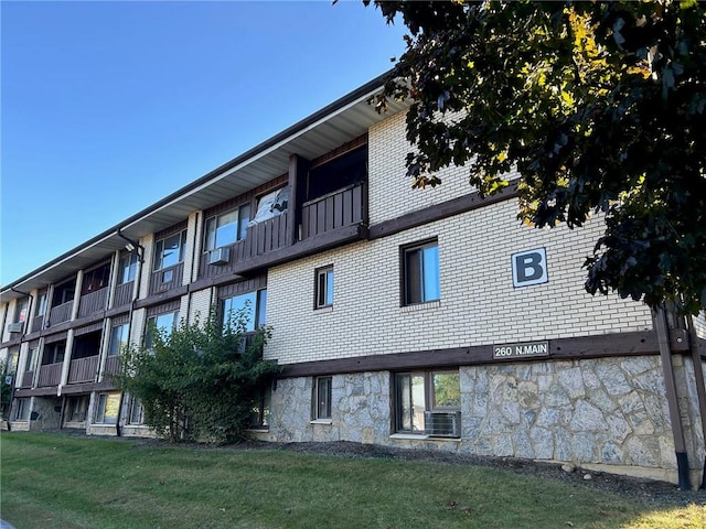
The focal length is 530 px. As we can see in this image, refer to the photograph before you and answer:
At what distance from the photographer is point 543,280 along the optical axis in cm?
856

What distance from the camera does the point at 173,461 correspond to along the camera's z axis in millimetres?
10625

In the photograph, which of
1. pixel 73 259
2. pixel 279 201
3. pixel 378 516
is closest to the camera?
pixel 378 516

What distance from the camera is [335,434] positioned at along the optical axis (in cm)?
1105

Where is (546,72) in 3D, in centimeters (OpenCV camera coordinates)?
(166, -165, 457)

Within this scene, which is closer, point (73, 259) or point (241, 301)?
point (241, 301)

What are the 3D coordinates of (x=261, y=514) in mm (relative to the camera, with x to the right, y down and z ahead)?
(-1101, 3024, 6453)

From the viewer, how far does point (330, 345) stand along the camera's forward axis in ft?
38.6

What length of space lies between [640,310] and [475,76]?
461 cm

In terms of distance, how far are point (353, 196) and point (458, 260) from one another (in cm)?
333

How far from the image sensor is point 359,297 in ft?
37.8

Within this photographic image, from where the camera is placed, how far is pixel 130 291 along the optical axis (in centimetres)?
2002

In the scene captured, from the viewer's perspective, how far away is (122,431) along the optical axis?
17.9 m

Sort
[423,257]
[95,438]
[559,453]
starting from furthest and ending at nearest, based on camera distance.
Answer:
[95,438] > [423,257] > [559,453]

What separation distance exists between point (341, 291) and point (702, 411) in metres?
7.06

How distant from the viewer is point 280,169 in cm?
1463

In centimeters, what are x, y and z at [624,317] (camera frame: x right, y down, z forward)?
(383, 75, 752)

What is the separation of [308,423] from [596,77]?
9327mm

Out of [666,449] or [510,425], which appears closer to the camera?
[666,449]

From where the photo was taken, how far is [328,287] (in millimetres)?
12656

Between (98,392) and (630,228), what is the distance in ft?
68.7

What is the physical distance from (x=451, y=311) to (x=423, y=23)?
629cm

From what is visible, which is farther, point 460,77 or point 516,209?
point 516,209
